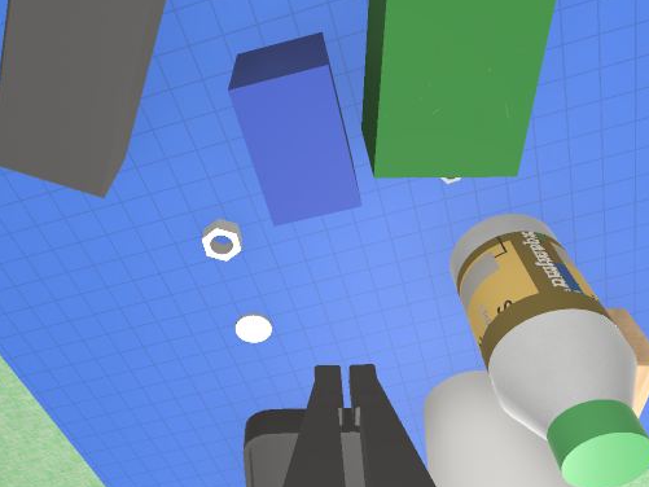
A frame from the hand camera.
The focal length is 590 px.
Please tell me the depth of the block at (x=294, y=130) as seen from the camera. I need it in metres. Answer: 0.202 m
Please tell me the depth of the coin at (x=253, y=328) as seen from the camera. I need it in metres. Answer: 0.305 m
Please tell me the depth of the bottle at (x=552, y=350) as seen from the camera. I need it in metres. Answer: 0.210 m
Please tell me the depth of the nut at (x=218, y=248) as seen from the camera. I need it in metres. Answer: 0.273 m
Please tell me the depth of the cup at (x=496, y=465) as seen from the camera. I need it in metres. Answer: 0.276 m
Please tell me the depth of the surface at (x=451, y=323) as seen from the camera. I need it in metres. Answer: 0.312 m
